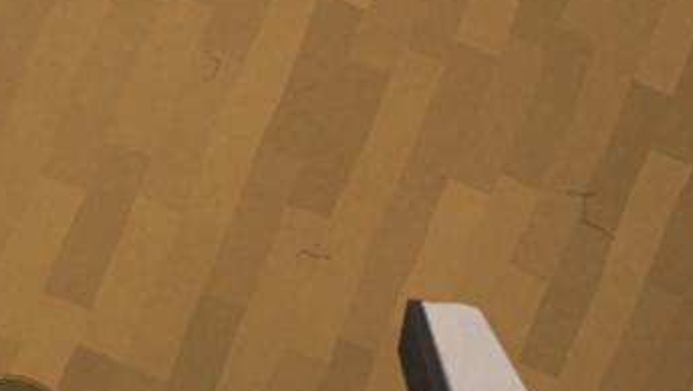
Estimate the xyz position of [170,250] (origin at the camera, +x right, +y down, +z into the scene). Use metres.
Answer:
(-0.031, 0.010, 0.131)

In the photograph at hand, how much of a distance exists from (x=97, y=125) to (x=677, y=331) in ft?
0.38

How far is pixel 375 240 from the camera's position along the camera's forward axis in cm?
14.0

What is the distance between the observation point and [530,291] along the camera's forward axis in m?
0.15

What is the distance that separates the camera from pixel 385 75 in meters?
0.14

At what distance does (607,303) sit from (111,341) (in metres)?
0.09

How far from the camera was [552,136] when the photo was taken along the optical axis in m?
0.15

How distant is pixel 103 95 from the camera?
12.6 cm

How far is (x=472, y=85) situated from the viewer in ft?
0.47

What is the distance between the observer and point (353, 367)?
140 mm

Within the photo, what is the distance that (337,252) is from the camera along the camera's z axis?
0.14m

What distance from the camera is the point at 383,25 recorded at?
5.43 inches

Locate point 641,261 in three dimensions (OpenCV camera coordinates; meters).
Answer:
(0.055, 0.012, 0.153)

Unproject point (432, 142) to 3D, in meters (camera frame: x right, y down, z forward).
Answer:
(0.015, -0.010, 0.142)
